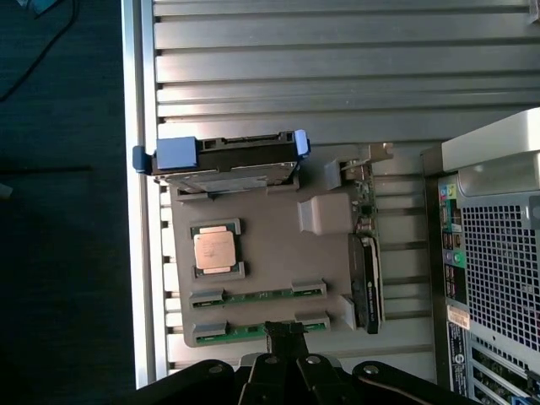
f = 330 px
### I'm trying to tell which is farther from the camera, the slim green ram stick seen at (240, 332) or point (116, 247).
point (116, 247)

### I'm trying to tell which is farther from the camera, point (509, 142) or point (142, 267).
point (142, 267)

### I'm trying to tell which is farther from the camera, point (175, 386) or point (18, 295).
point (18, 295)

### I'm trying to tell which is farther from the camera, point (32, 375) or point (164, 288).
point (32, 375)

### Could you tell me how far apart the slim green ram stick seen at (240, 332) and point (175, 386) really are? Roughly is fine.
approximately 28 cm

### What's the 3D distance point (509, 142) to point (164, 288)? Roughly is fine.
approximately 36 cm

